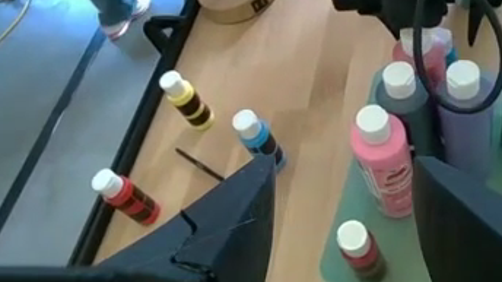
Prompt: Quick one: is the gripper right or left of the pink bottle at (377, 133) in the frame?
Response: left

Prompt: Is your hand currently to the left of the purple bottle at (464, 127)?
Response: yes

